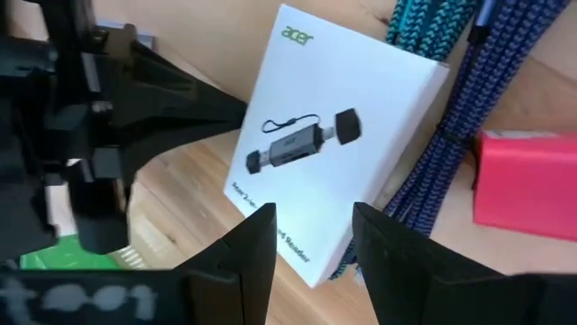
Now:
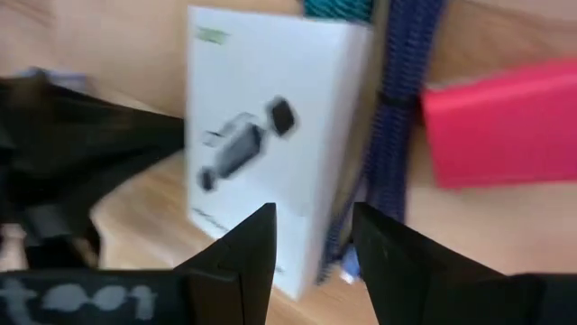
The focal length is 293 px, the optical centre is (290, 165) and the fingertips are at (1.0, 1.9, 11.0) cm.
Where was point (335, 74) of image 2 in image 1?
[411, 103]
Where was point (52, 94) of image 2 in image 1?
[135, 50]
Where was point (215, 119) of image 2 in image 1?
[279, 112]
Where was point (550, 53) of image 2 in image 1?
out of view
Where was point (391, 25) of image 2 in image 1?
[469, 72]
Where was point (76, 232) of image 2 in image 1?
[123, 178]
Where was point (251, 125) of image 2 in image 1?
[317, 127]
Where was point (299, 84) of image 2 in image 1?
[373, 103]
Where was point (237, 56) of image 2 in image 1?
[315, 60]
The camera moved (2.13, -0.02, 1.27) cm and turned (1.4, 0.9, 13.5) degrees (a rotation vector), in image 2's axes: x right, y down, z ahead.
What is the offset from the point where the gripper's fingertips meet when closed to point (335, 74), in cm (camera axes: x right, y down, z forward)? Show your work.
Same point in image 1: (411, 103)
Lens distortion: small
Corrected for the turn = (411, 103) rotated by (-1.4, -0.9, -13.5) degrees = (388, 85)
Parallax in x = 388 - 335 = 53 px
Pixels from centre = 388 - 290 = 98 px
Depth = (focal length * move right - pixels from centre * move ahead) / parallax = (293 * 2.13 - 98 * 1.27) / 53 = (624.09 - 124.46) / 53 = 499.63 / 53 = 9.4 cm
Right of the camera = (x - centre x) * depth / focal length = (335 - 290) * 9.4 / 293 = 1.4 cm
Down from the camera = (y - centre y) * depth / focal length = (74 - 165) * 9.4 / 293 = -2.9 cm
From the fingertips = (right, down, depth) - fingertips = (1.4, -2.9, 9.4) - (1.0, 1.9, 11.0) = (0.4, -4.8, -1.6) cm
Between the fingers? no
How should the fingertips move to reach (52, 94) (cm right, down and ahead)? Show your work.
Same point in image 1: (135, 50)
Lens distortion: small
Corrected for the turn = (135, 50) rotated by (-1.4, -0.9, -13.5) degrees = (108, 97)
Parallax in x = 108 - 52 = 56 px
Pixels from centre = 108 - 290 = -182 px
Depth = (focal length * move right - pixels from centre * move ahead) / parallax = (293 * 2.13 - (-182) * 1.27) / 56 = (624.09 - (-231.14)) / 56 = 855.23 / 56 = 15.3 cm
Right of the camera ~ -12.6 cm
Down from the camera ~ -3.8 cm
From the fingertips = (right, down, depth) - fingertips = (-12.6, -3.8, 15.3) - (1.0, 1.9, 11.0) = (-13.6, -5.7, 4.3) cm
Between the fingers? no
